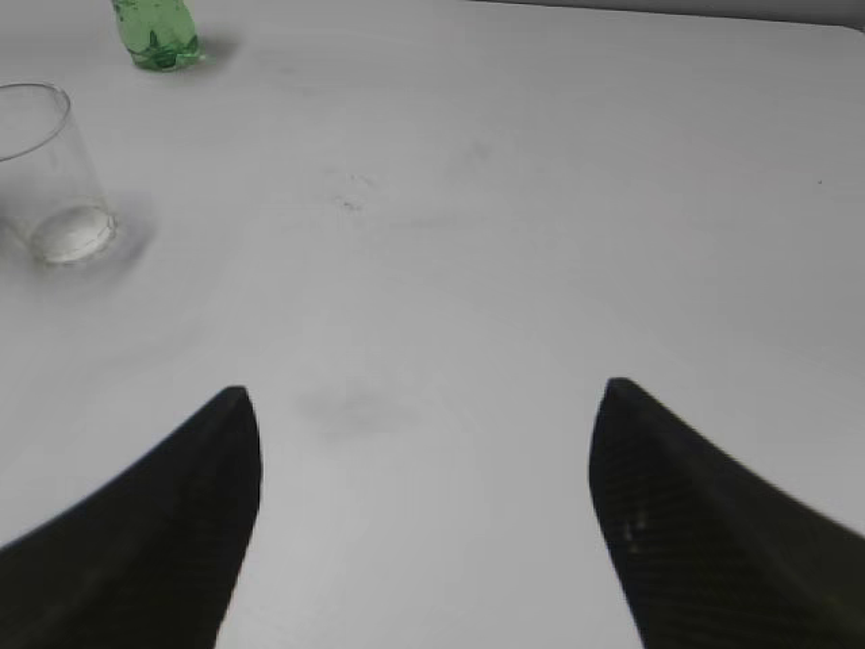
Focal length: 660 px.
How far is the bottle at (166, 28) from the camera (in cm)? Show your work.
Physical span ≈ 5.9 cm
Opposite edges: (122, 39), (193, 23)
Span in pixels = √((193 - 122)² + (39 - 23)²) = 73 px
Distance from the camera = focal length × physical span / span in pixels = 660 × 5.9 / 73 = 53.3 cm
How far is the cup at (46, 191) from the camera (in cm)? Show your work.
Physical span ≈ 11.3 cm
Opposite edges: (7, 86), (73, 261)
Span in pixels = √((73 - 7)² + (261 - 86)²) = 187 px
Distance from the camera = focal length × physical span / span in pixels = 660 × 11.3 / 187 = 39.9 cm
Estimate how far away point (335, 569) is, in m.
0.307
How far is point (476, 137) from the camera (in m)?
0.507
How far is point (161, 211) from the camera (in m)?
0.461
